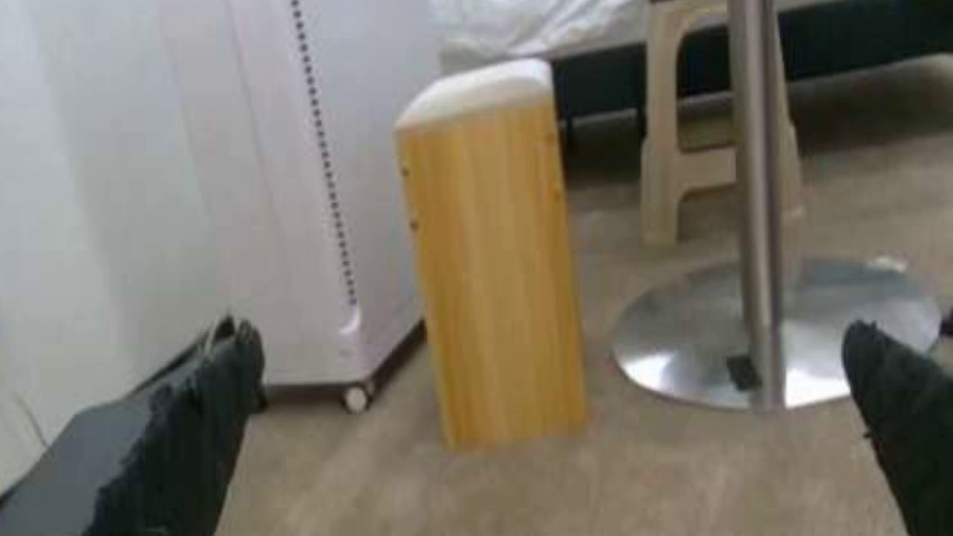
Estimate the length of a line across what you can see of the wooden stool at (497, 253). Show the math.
Real span ≈ 22.3 cm
Edges: (417, 264), (569, 245)
Apparent span = √((569 - 417)² + (264 - 245)²) = 153 px
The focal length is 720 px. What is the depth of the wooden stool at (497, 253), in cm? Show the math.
Depth = focal length × real span / apparent span = 720 × 22.3 / 153 = 104.9 cm
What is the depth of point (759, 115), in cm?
110.4
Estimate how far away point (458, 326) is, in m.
1.07
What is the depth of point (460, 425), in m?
1.11
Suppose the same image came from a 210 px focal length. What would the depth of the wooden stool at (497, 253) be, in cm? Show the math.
Depth = focal length × real span / apparent span = 210 × 22.3 / 153 = 30.6 cm
